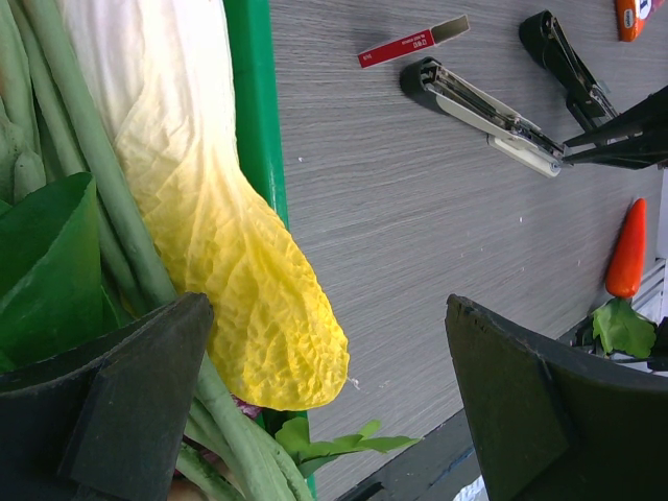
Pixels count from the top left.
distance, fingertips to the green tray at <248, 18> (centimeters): 13.5
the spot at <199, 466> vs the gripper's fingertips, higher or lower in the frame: lower
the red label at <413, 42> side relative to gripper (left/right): right
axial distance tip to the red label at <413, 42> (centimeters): 18.7
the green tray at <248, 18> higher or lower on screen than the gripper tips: higher
